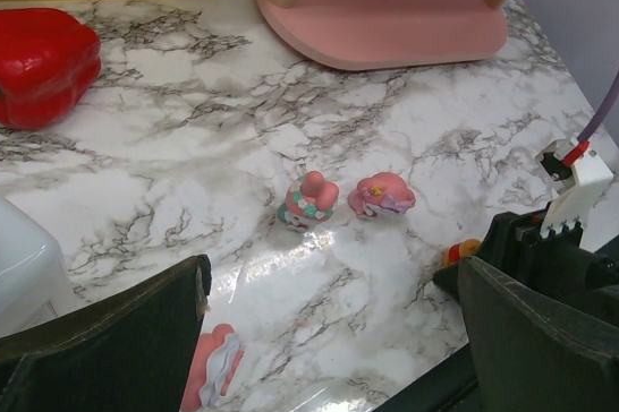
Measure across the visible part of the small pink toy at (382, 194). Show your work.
Physical size ~ 6.5 cm
Endpoints: (348, 198), (412, 191)
Size in the image = sqrt((412 - 348)**2 + (198 - 191)**2) = 64 px
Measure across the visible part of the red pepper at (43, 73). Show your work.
Physical size ~ 8.6 cm
Endpoints: (43, 8), (43, 127)
Size in the image = 127 - 8 = 119 px
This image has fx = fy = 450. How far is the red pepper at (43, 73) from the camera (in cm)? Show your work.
Distance from the camera = focal length * physical size / size in the image = 450 * 8.6 / 119 = 32.5 cm
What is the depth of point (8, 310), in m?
0.170
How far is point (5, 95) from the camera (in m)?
0.293
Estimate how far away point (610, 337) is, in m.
0.079
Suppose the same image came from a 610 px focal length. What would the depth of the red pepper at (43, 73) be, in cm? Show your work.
Distance from the camera = focal length * physical size / size in the image = 610 * 8.6 / 119 = 44.1 cm
